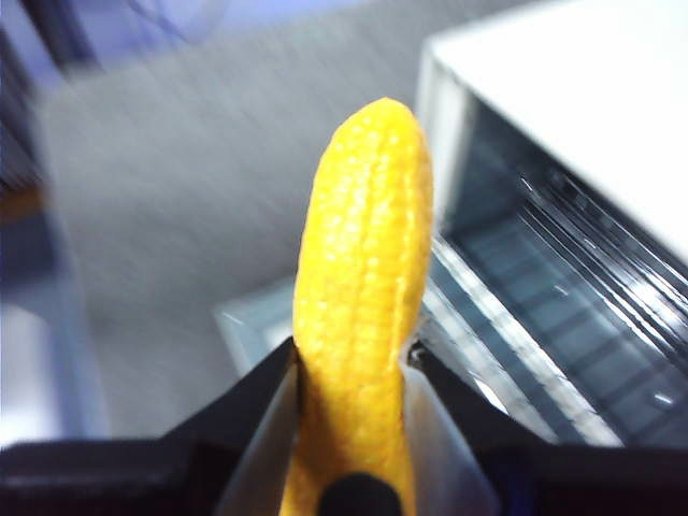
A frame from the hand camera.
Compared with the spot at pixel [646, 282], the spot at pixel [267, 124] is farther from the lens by 13.4 cm.
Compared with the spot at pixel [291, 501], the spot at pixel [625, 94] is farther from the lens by 10.2 cm.
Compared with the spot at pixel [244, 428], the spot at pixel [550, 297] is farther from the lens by 29.8 cm.
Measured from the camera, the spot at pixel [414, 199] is 11.8 cm away.
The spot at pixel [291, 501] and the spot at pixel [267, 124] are 43.9 cm apart.
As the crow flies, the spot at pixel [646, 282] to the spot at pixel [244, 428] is 37.7 cm.
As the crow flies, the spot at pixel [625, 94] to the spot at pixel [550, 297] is 19.3 cm.
